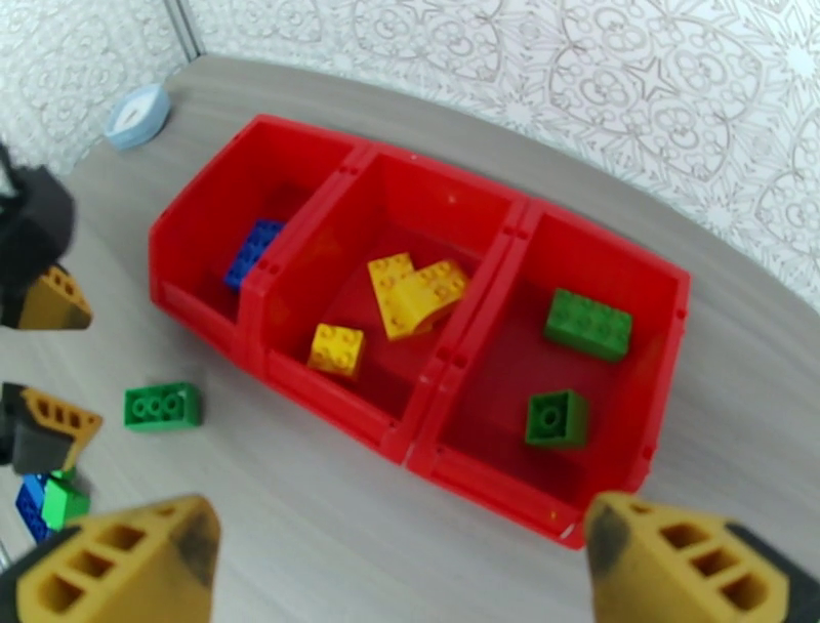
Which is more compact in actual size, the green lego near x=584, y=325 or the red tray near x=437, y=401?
green lego
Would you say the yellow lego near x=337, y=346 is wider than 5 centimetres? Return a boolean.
false
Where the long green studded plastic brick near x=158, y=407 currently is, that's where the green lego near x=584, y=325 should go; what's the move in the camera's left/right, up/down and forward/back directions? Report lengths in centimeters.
left by 31.4, down by 6.4, forward by 0.5
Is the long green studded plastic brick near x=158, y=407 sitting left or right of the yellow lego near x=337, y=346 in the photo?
left
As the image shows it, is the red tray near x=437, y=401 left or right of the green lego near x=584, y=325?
left
